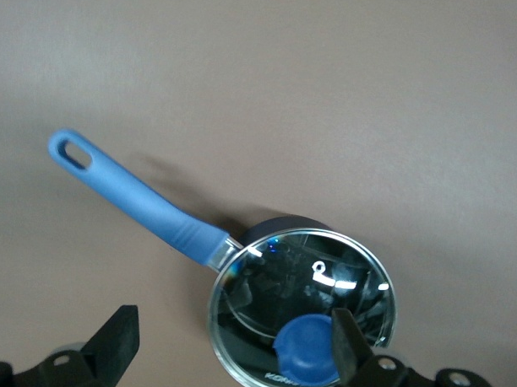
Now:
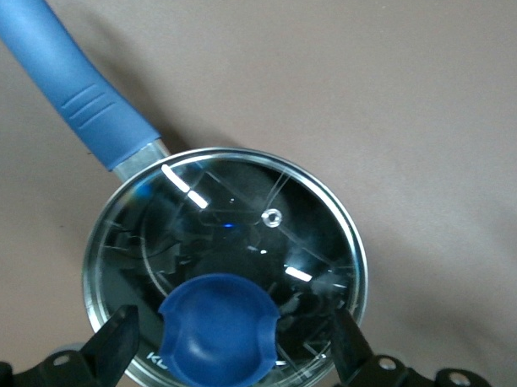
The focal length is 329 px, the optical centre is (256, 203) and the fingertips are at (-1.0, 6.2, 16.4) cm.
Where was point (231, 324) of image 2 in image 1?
[317, 342]
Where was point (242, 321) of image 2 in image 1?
[323, 339]
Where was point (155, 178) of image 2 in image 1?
[237, 264]
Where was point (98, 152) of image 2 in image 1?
[195, 257]
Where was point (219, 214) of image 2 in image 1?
[284, 276]
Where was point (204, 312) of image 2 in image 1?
[299, 340]
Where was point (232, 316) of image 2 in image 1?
[316, 338]
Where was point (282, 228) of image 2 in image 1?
[327, 271]
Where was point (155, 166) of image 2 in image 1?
[236, 258]
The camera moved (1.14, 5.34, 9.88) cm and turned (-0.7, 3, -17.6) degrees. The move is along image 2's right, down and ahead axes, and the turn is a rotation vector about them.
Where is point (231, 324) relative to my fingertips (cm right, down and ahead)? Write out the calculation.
In image 1: (317, 342)
Lens distortion: small
With the camera's turn undone = (317, 342) rotated by (0.7, -3, 17.6) degrees = (256, 346)
Disparity in x = 256 - 231 = 25 px
Pixels from centre = 256 - 256 = 0 px
Depth = (focal length * move right - pixels from centre * move ahead) / disparity = (329 * 1.14 - 0 * 9.88) / 25 = (375.06 - 0) / 25 = 375.06 / 25 = 15.0 cm
Right of the camera = (x - centre x) * depth / focal length = (231 - 256) * 15.0 / 329 = -1.1 cm
Down from the camera = (y - centre y) * depth / focal length = (324 - 203) * 15.0 / 329 = 5.5 cm
Offset = (right, down, depth) - fingertips = (-1.1, 5.5, 15.0) - (-1.0, 6.2, 16.4) = (-0.1, -0.7, -1.4) cm
Between the fingers? yes
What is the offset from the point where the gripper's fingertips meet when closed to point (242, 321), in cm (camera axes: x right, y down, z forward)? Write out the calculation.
In image 1: (323, 339)
Lens distortion: small
With the camera's turn undone = (323, 339) rotated by (0.7, -3, 17.6) degrees = (262, 345)
Disparity in y = 345 - 321 = 24 px
Pixels from centre = 345 - 203 = 142 px
Depth = (focal length * move down - pixels from centre * move ahead) / disparity = (329 * 5.34 - 142 * 9.88) / 24 = (1756.86 - 1402.96) / 24 = 353.9 / 24 = 14.7 cm
Right of the camera = (x - centre x) * depth / focal length = (242 - 256) * 14.7 / 329 = -0.6 cm
Down from the camera = (y - centre y) * depth / focal length = (321 - 203) * 14.7 / 329 = 5.3 cm
Offset = (right, down, depth) - fingertips = (-0.6, 5.3, 14.7) - (-1.0, 6.2, 16.4) = (0.4, -0.9, -1.7) cm
Between the fingers? yes
